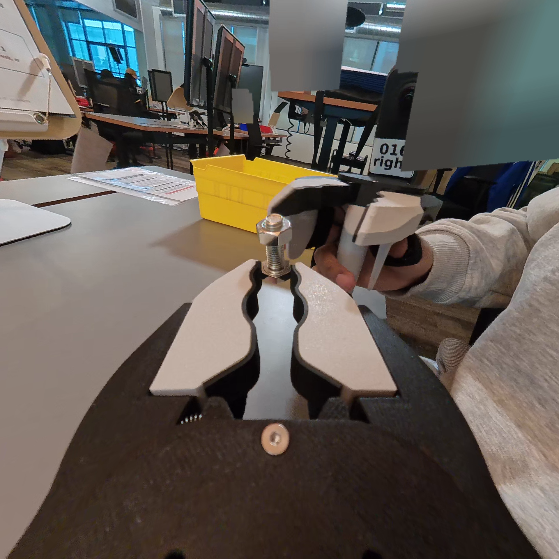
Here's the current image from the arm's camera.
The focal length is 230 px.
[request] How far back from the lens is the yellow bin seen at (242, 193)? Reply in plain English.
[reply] Measured from the camera, the yellow bin seen at (242, 193) is 40.1 centimeters away.
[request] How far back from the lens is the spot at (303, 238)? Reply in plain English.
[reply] Measured from the camera, the spot at (303, 238) is 18.2 centimeters away.
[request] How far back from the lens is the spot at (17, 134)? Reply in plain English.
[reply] Measured from the camera, the spot at (17, 134) is 27.5 centimeters away.
